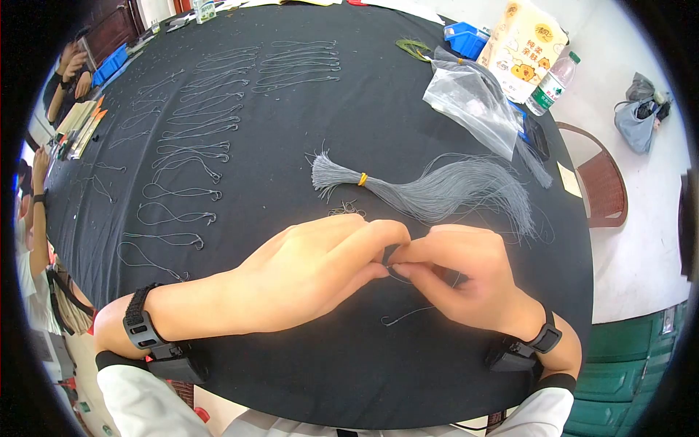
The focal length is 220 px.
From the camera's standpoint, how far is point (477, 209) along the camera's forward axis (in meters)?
0.252

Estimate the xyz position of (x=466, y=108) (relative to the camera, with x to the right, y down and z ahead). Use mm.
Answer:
(156, -166, 258)

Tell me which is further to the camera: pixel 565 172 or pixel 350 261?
pixel 565 172

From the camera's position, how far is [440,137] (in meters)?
0.277

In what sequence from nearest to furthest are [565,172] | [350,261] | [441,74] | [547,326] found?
[350,261], [547,326], [441,74], [565,172]

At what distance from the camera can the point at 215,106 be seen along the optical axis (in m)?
0.237

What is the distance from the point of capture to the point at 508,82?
0.328m

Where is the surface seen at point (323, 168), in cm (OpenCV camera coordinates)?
(-3.4, -5.9, 22.5)

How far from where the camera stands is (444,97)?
0.256 meters

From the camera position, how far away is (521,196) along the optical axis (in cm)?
26.5

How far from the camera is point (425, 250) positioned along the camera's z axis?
0.463 feet

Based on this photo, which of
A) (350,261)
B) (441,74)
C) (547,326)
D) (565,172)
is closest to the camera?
(350,261)

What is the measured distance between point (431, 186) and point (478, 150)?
4.71 inches

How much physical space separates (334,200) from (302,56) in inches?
11.09

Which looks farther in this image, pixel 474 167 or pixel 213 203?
pixel 474 167

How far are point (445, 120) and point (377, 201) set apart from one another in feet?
0.595

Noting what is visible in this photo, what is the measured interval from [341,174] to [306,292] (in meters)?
0.145

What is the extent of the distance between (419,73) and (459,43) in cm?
21.9

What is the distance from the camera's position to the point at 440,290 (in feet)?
0.468

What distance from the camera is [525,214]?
0.261 metres

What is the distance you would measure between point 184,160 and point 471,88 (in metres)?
0.409

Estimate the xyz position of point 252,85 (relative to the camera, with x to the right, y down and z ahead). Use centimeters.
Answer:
(-15.3, -20.7, 25.7)
